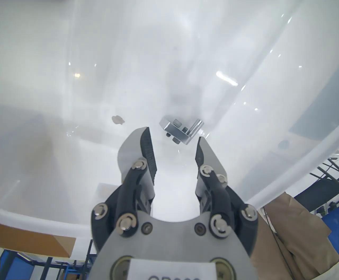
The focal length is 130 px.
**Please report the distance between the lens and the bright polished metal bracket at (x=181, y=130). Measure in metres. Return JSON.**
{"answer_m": 0.145}

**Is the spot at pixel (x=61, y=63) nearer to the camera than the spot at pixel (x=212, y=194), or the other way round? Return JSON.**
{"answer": "spot at pixel (x=212, y=194)"}

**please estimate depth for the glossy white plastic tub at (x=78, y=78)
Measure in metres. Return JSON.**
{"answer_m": 0.114}

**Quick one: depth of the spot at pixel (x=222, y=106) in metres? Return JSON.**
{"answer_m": 0.149}

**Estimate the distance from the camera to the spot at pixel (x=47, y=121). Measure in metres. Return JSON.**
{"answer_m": 0.131}

